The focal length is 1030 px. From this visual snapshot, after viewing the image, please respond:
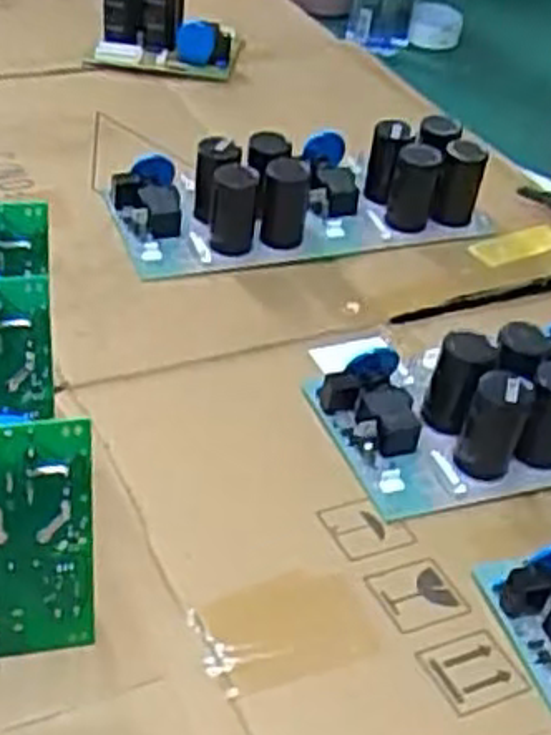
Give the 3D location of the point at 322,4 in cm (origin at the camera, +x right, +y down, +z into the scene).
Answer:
(4.9, -38.6, 114.3)

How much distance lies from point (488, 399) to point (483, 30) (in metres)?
0.729

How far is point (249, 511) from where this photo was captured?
519 millimetres

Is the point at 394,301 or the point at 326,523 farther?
the point at 394,301

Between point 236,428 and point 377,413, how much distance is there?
0.078 m

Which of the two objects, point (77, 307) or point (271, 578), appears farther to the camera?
point (77, 307)

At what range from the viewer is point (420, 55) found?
1.085 meters

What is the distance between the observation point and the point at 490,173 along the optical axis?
2.601 ft

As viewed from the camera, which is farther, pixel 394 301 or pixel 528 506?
pixel 394 301

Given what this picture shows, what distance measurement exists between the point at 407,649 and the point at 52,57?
666mm

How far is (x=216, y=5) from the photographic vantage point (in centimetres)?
114.6

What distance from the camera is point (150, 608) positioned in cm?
45.9

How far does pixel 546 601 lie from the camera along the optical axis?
47.0 cm

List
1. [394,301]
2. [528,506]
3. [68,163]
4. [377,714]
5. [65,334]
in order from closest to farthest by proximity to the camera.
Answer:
[377,714]
[528,506]
[65,334]
[394,301]
[68,163]

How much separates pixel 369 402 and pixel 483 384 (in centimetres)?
6.2

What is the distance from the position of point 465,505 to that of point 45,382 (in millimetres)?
223

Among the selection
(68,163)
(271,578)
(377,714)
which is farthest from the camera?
(68,163)

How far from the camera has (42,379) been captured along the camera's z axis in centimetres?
48.5

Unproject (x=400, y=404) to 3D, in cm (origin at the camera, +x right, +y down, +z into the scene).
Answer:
(6.7, 2.0, 55.9)

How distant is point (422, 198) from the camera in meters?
0.740

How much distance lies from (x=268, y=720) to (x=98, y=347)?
0.863 feet

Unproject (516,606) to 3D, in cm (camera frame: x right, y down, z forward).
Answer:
(11.1, 11.1, 47.4)

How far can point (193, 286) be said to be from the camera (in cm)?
67.0
